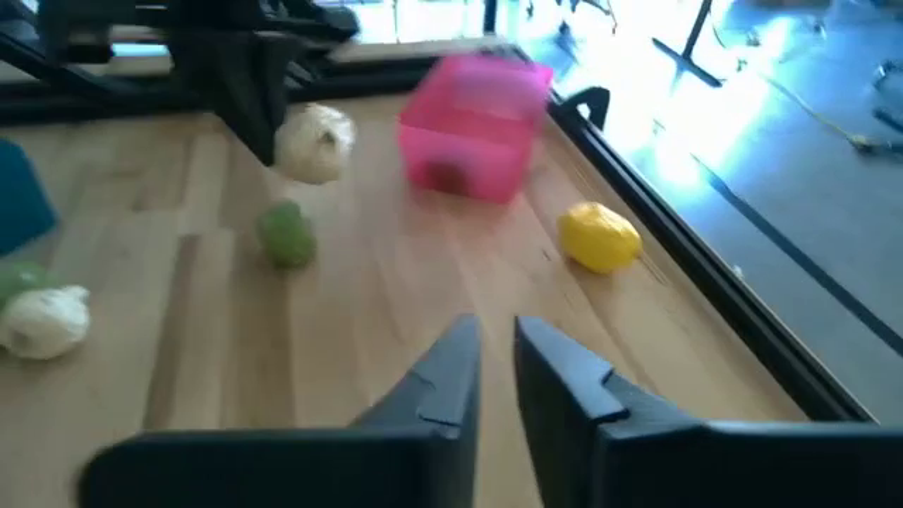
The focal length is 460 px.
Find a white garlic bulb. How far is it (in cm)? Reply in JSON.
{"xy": [45, 319], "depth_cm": 27.8}
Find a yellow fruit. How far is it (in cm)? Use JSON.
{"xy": [600, 240], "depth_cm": 35.5}
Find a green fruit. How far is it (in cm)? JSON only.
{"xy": [287, 239], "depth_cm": 34.9}
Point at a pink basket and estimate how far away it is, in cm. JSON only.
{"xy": [471, 115], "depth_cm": 54.4}
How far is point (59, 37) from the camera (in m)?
0.22
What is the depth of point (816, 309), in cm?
152.5
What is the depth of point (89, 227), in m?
0.39
